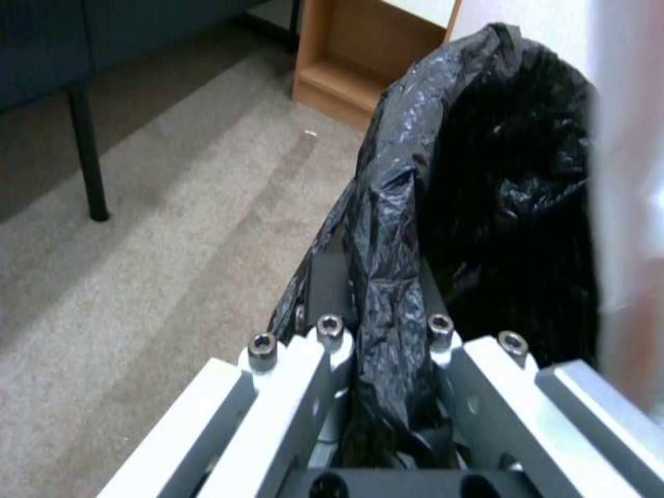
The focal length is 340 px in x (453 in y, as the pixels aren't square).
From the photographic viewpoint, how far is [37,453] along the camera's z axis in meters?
0.354

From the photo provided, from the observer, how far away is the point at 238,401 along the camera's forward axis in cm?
8.2

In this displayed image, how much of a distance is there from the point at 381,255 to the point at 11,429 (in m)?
0.470

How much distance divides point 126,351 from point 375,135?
17.80 inches

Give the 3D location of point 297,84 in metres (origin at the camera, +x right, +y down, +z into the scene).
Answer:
(-0.104, -0.375, 1.033)

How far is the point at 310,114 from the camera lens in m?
1.026

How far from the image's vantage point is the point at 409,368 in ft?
0.295

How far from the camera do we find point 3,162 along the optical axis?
59.4 centimetres

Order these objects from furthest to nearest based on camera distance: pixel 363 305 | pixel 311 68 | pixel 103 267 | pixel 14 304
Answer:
1. pixel 311 68
2. pixel 103 267
3. pixel 14 304
4. pixel 363 305

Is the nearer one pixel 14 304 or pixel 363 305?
pixel 363 305

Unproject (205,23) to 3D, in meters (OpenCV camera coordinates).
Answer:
(-0.255, -0.339, 0.679)

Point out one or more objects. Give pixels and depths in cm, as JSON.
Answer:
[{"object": "black bag", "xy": [387, 277], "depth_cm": 10.0}]

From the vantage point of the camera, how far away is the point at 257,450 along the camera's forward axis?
0.209 ft

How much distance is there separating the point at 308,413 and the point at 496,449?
4.3cm

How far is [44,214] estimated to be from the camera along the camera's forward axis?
54.8 cm

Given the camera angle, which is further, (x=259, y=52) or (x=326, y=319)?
(x=259, y=52)

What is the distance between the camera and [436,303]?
103 millimetres

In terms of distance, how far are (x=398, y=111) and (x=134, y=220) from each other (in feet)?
1.943
